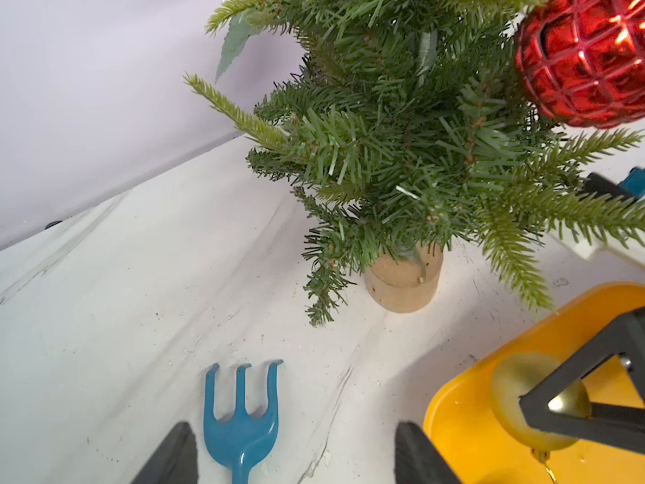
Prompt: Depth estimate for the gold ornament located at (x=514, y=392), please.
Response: Approximately 26.8 cm.

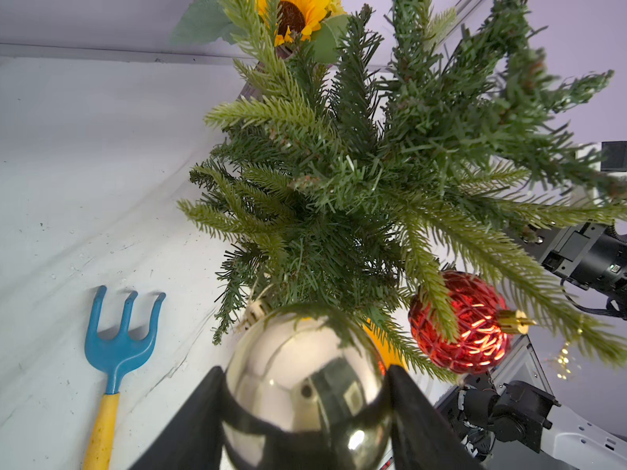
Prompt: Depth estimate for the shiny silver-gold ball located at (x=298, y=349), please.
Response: Approximately 7.4 cm.

